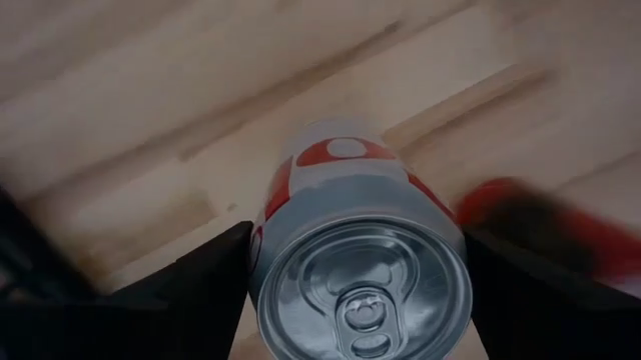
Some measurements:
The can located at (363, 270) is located 1.0 in from the end effector's fingertips.
